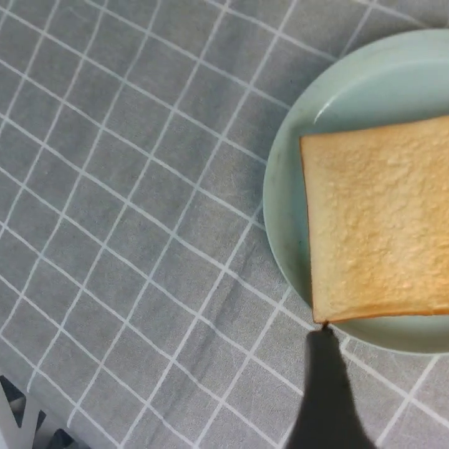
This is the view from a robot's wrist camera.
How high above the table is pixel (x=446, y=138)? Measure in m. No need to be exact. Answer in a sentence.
It's 0.04m up.
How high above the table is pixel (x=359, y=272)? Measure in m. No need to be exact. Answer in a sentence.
It's 0.04m up.
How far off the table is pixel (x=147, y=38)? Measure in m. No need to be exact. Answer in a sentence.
Its height is 0.00m.
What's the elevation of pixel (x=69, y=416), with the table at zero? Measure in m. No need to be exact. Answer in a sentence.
It's 0.00m up.
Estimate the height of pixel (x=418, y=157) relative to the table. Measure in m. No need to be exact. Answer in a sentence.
Its height is 0.04m.
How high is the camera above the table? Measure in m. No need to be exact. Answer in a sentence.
The camera is at 0.36m.
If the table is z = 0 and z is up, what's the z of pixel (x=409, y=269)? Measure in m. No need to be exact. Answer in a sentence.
Its height is 0.04m.
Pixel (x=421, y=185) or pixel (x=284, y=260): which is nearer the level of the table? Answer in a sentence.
It's pixel (x=284, y=260).
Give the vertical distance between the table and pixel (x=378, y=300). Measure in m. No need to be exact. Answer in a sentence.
Its height is 0.04m.
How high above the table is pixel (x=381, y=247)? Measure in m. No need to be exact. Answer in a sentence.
Its height is 0.04m.
